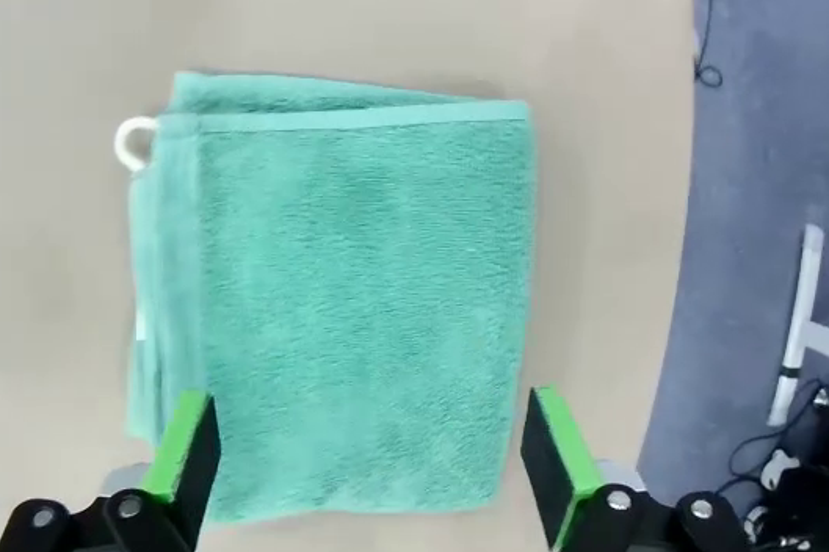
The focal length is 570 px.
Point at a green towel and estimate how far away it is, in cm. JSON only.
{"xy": [334, 231], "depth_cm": 24.1}
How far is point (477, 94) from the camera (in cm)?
25.1
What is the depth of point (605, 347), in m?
0.26
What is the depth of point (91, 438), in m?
0.28
